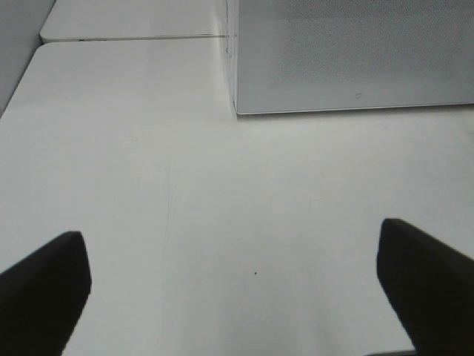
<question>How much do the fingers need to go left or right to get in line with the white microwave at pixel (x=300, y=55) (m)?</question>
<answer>For the white microwave at pixel (x=300, y=55): 0.088 m right.</answer>
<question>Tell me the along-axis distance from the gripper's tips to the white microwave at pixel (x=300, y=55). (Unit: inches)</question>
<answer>About 15.0 in, forward only.</answer>
